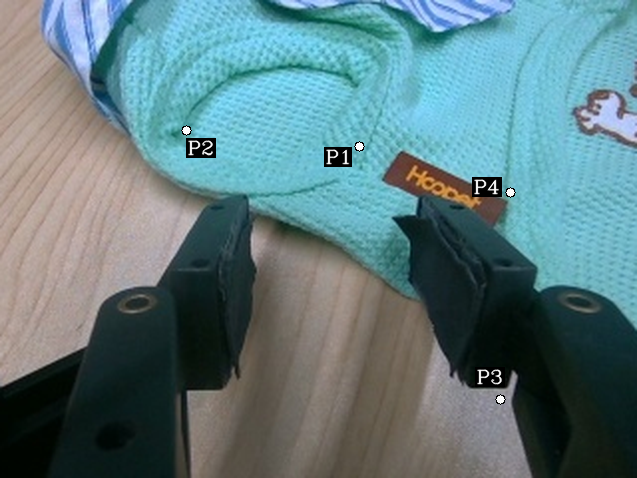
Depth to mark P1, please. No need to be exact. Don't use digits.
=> Twelve centimetres.
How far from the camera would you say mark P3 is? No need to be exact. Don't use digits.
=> Ten centimetres.
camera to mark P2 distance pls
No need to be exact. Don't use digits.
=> Eleven centimetres.
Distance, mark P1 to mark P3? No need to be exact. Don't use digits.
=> Seven centimetres.
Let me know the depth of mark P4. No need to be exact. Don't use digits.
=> Twelve centimetres.
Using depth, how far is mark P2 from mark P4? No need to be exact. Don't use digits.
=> Nine centimetres.
